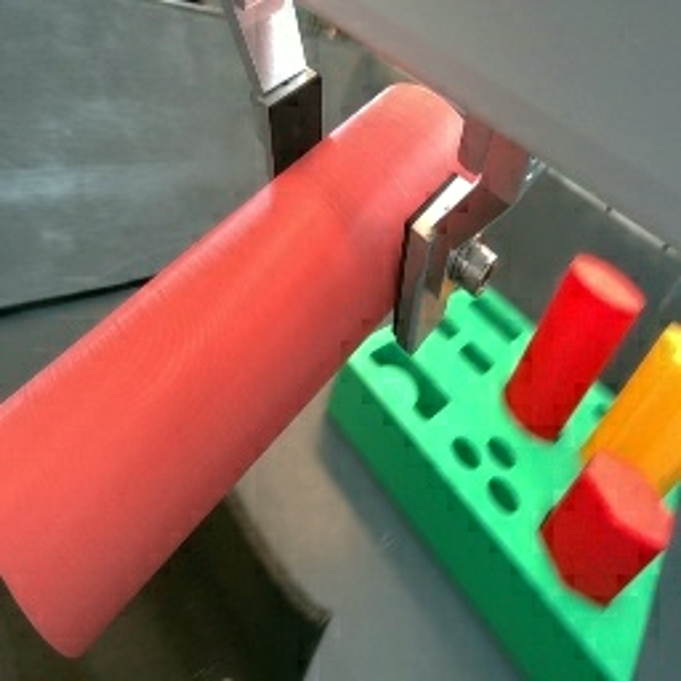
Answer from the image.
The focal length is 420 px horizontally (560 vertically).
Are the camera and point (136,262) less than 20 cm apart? No.
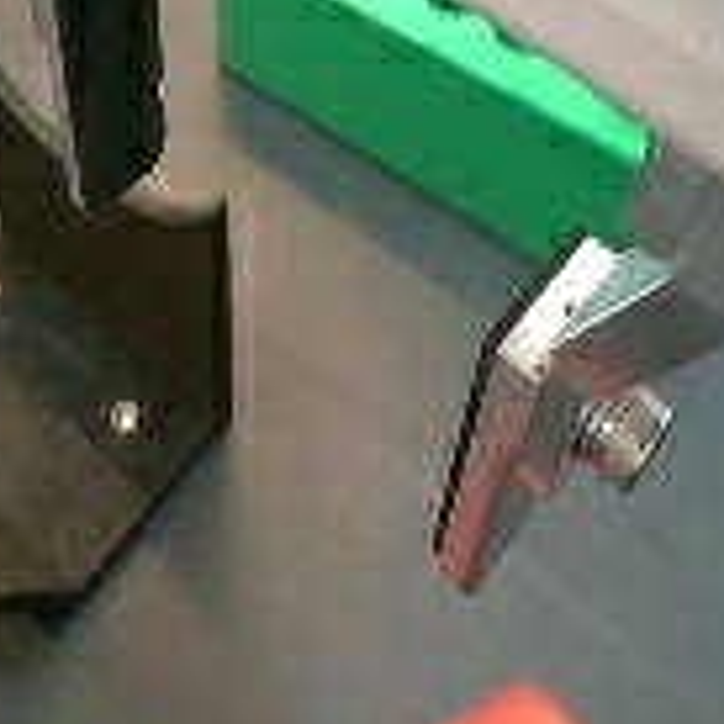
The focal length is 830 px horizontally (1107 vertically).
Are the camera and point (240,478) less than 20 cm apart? No.
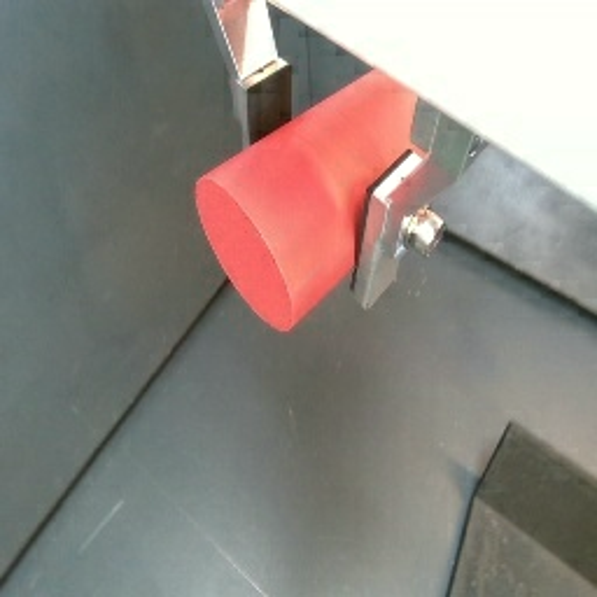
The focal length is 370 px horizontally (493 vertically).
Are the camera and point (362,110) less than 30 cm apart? Yes.
